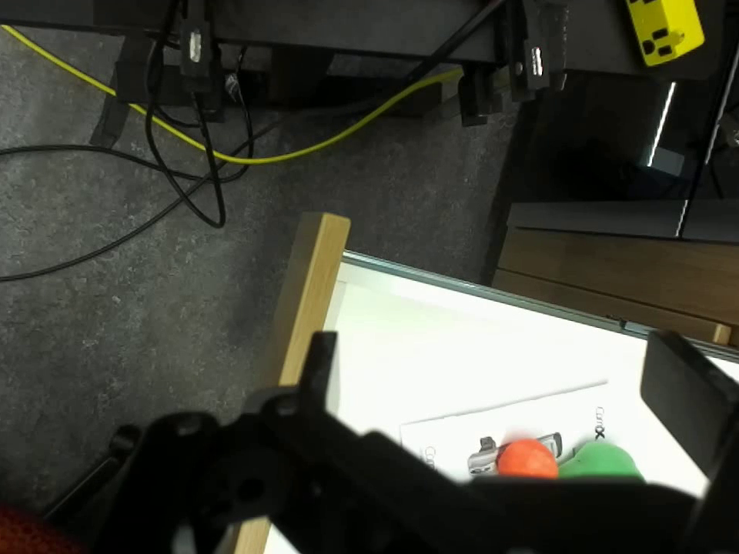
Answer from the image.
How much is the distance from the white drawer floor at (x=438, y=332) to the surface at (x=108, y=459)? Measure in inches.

34.0 inches

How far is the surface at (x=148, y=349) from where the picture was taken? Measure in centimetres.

115.1 centimetres

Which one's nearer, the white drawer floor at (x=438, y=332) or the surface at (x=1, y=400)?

The white drawer floor at (x=438, y=332)

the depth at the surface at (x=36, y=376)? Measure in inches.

44.0 inches

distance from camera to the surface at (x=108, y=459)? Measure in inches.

42.6 inches

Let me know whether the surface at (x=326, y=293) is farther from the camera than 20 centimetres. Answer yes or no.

Yes

